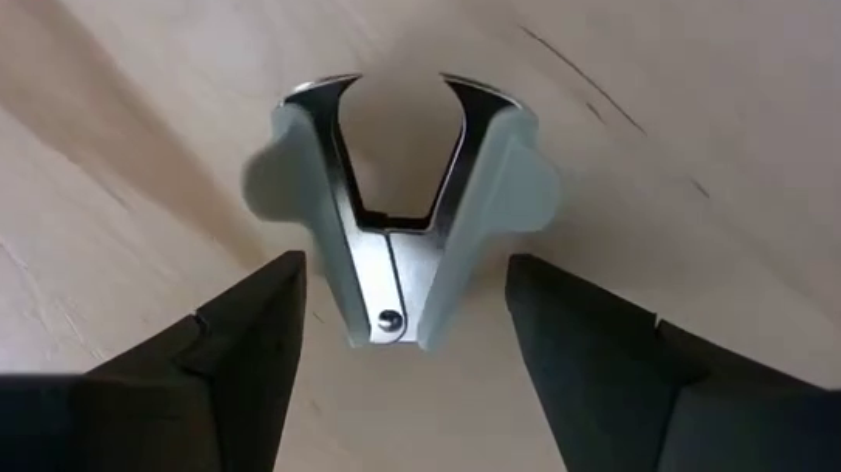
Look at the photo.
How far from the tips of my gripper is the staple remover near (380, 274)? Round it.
~1 centimeter.

